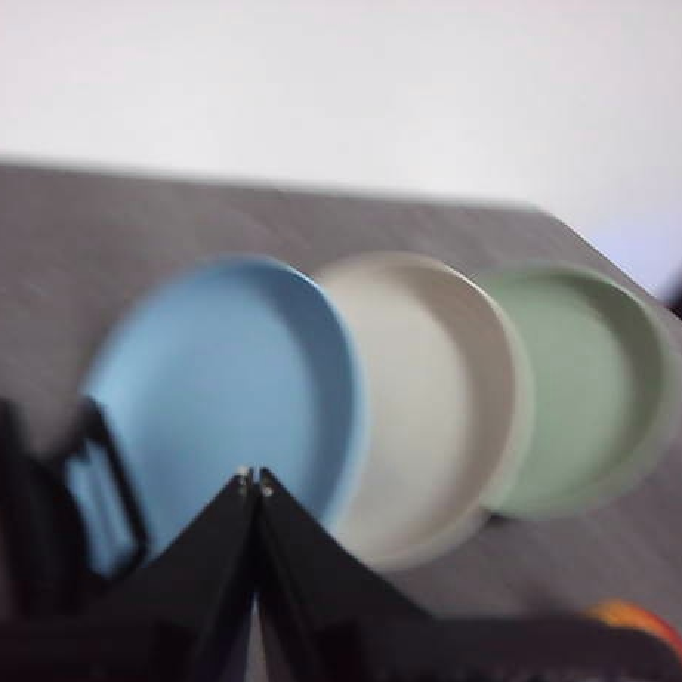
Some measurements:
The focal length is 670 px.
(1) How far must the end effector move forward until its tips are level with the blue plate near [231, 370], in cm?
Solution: 24.9 centimetres along the approach axis.
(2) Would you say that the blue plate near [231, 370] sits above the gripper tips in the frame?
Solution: Yes.
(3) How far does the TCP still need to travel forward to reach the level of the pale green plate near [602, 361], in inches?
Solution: 13.5 inches along the approach axis.
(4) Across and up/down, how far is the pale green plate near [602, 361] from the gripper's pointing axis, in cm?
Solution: Move the gripper 25.3 centimetres right and 10.3 centimetres down.
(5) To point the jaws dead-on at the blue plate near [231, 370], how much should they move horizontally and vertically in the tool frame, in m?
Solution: To center the blue plate near [231, 370] on the tool axis, the gripper moves 0.013 metres left and 0.073 metres down.
